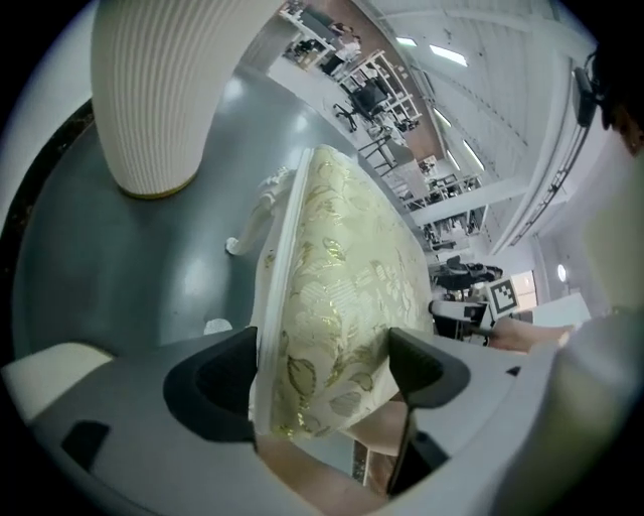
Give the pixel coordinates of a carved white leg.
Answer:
(256, 218)

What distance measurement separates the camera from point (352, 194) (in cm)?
11.6

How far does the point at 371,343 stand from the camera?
0.299ft

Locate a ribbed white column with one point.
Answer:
[151,91]

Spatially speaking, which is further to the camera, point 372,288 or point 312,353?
point 372,288

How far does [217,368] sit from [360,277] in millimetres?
93

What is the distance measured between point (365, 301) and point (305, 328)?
0.04 metres

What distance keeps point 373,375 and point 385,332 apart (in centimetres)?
3.2

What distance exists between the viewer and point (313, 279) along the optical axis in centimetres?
8.3

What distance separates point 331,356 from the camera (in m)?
0.07

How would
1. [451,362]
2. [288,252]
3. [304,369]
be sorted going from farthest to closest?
1. [288,252]
2. [304,369]
3. [451,362]

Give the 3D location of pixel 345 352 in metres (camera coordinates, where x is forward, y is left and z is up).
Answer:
(0.077, -0.012, -0.053)

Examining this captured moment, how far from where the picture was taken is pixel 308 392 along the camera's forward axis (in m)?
0.07

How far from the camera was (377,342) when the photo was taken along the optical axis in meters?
0.10

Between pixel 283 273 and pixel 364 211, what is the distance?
80mm

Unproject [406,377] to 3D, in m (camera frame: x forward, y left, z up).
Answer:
(0.066, -0.045, -0.067)

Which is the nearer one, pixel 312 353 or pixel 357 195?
pixel 312 353

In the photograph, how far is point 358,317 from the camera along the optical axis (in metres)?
0.09

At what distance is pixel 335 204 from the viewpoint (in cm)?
10.4
